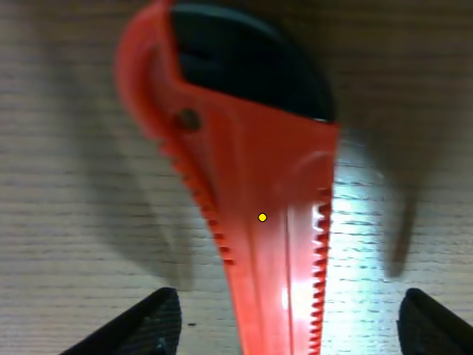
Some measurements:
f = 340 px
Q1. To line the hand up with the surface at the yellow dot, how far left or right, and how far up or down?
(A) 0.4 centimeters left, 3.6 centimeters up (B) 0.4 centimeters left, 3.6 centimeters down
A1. A

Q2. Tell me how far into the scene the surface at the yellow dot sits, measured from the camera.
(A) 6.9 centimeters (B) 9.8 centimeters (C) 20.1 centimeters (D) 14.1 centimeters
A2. A

